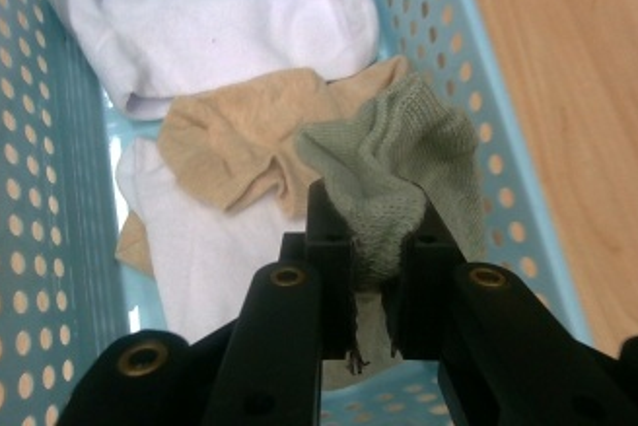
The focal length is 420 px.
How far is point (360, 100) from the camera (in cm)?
24.1
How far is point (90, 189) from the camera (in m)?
0.221
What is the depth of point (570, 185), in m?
0.265
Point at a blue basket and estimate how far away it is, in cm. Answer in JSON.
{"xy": [43, 300], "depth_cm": 17.4}
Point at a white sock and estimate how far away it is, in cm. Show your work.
Location: (179, 35)
Opposite edges: (81, 45), (377, 40)
Apparent size = √((377 - 81)² + (45 - 40)²) = 296 px
Physical size ≈ 16.6 cm
Distance from the camera = focal length · physical size / apparent size = 420 · 16.6 / 296 = 23.6 cm
